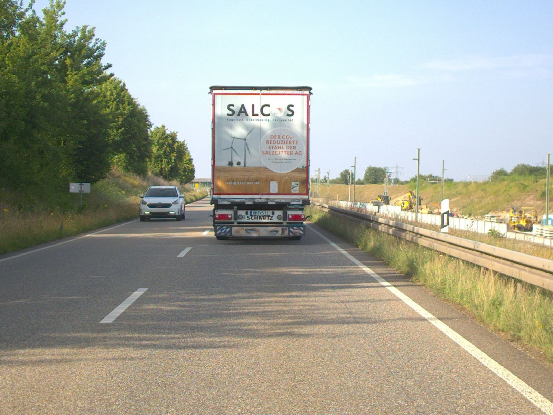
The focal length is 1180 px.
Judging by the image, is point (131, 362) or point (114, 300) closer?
point (131, 362)

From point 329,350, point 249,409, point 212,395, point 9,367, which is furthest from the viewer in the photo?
point 329,350

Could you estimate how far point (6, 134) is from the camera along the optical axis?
40.5 metres

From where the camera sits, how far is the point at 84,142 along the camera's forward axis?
218ft

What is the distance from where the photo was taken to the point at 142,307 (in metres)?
14.8

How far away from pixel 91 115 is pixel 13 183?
10274 millimetres

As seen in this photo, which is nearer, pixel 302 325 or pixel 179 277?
pixel 302 325

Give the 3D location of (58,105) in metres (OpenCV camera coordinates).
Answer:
(-9.14, -4.23, 49.72)

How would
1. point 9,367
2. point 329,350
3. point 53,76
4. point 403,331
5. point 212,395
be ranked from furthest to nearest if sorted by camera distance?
1. point 53,76
2. point 403,331
3. point 329,350
4. point 9,367
5. point 212,395

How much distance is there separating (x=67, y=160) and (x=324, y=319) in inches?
1759

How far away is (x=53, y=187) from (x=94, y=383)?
4233cm

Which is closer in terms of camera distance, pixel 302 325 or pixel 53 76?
pixel 302 325

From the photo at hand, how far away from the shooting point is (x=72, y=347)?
442 inches

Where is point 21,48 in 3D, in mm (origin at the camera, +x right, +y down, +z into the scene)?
(-11286, -7010, 52440)

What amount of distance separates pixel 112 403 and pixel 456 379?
2827mm

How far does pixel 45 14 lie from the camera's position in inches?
2109

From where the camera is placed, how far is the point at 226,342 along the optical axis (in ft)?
38.4

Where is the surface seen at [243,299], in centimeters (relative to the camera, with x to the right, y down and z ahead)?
(-44, 124, 1609)

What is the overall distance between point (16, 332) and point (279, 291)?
5560 millimetres

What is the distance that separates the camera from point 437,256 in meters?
19.6

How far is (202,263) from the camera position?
2344cm

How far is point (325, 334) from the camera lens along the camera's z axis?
40.6ft

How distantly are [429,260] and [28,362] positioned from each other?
1001 centimetres
